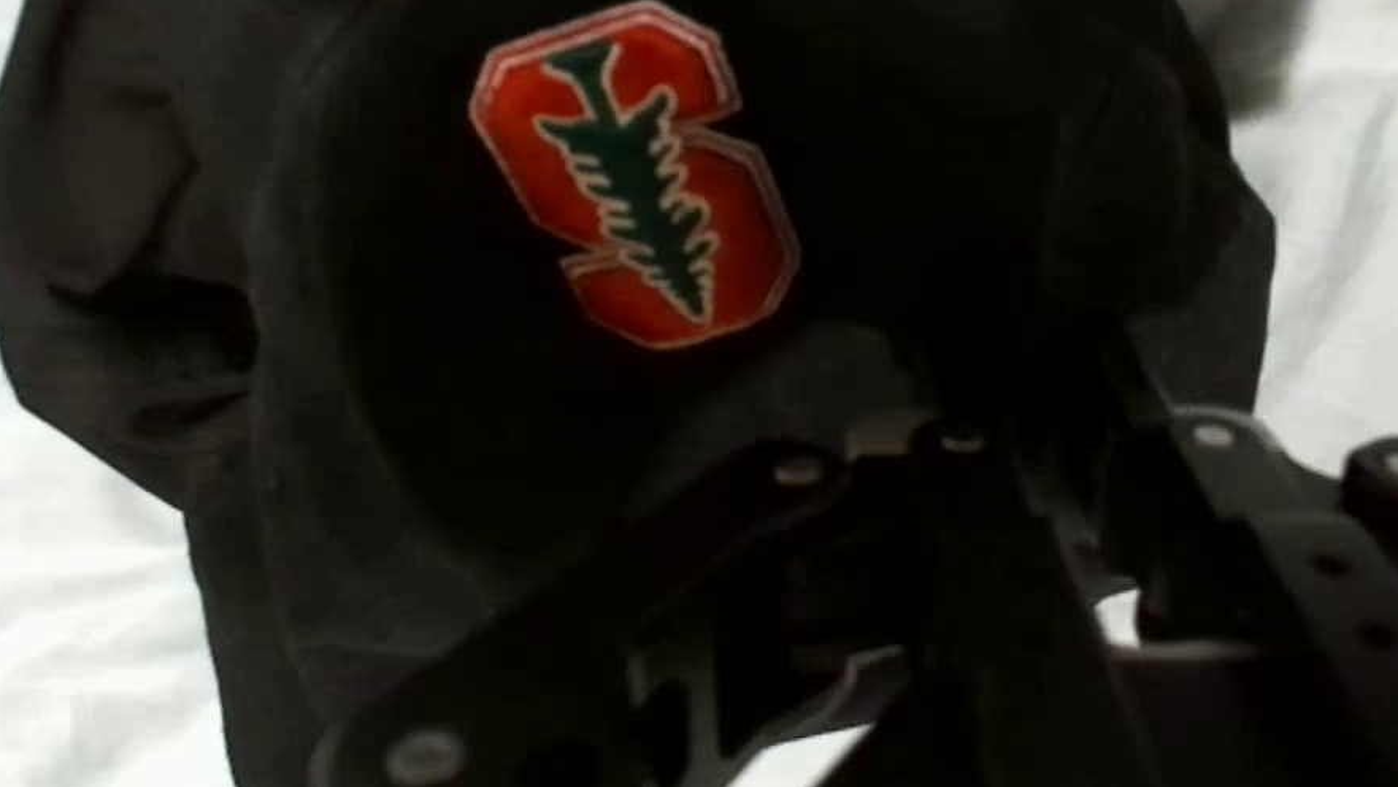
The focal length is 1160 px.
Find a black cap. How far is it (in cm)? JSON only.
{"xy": [632, 183], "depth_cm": 15.0}
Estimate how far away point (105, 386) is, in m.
0.197
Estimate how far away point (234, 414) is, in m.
0.196
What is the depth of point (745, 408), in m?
0.161
